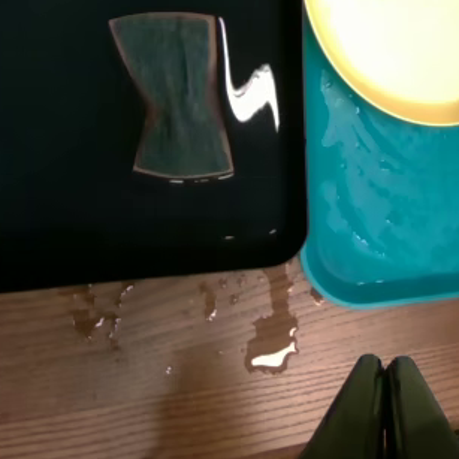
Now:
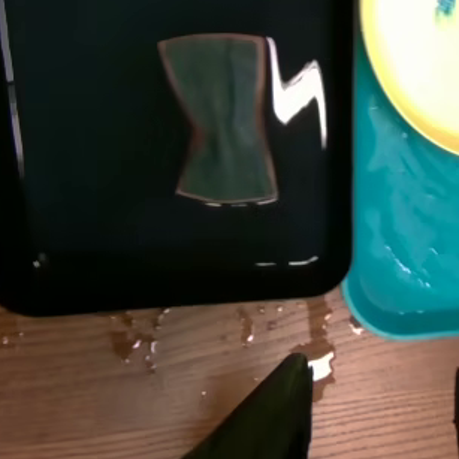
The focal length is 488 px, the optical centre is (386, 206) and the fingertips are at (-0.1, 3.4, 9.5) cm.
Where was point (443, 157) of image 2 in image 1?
[395, 132]
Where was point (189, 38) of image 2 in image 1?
[139, 16]
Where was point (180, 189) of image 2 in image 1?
[136, 165]
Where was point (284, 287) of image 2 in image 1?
[240, 261]
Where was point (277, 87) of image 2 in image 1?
[228, 68]
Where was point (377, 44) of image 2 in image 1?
[321, 14]
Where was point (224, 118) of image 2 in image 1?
[177, 94]
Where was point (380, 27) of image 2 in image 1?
out of view
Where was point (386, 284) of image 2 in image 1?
[344, 256]
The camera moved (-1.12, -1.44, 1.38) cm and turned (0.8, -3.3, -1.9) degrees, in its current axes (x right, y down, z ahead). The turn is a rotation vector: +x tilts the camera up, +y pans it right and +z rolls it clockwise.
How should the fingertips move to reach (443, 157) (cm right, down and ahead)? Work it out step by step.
Match in image 1: (395, 132)
Lens distortion: small
Corrected for the turn = (395, 132) rotated by (-0.8, 3.3, 1.9) degrees = (425, 140)
Disparity in x = 425 - 443 = -18 px
Pixels from centre = 425 - 386 = 39 px
Depth = (focal length × move right - pixels from centre × move ahead) / disparity = (488 × (-1.12) - 39 × 1.38) / (-18) = (-546.56 - 53.82) / (-18) = -600.38 / (-18) = 33.4 cm
Right of the camera = (x - centre x) × depth / focal length = (443 - 386) × 33.4 / 488 = 3.9 cm
Down from the camera = (y - centre y) × depth / focal length = (157 - 206) × 33.4 / 488 = -3.4 cm
From the fingertips = (right, down, depth) - fingertips = (3.9, -3.4, 33.4) - (-0.1, 3.4, 9.5) = (4.0, -6.8, 23.9) cm
Between the fingers? no
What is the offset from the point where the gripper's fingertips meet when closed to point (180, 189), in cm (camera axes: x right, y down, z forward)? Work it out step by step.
Match in image 1: (136, 165)
Lens distortion: small
Corrected for the turn = (136, 165) rotated by (-0.8, 3.3, 1.9) degrees = (172, 165)
Disparity in y = 165 - 189 = -24 px
Pixels from centre = 165 - 206 = -41 px
Depth = (focal length × move down - pixels from centre × move ahead) / disparity = (488 × (-1.44) - (-41) × 1.38) / (-24) = (-702.72 - (-56.58)) / (-24) = -646.14 / (-24) = 26.9 cm
Right of the camera = (x - centre x) × depth / focal length = (180 - 386) × 26.9 / 488 = -11.4 cm
Down from the camera = (y - centre y) × depth / focal length = (189 - 206) × 26.9 / 488 = -0.9 cm
From the fingertips = (right, down, depth) - fingertips = (-11.4, -0.9, 26.9) - (-0.1, 3.4, 9.5) = (-11.3, -4.3, 17.4) cm
Between the fingers? no
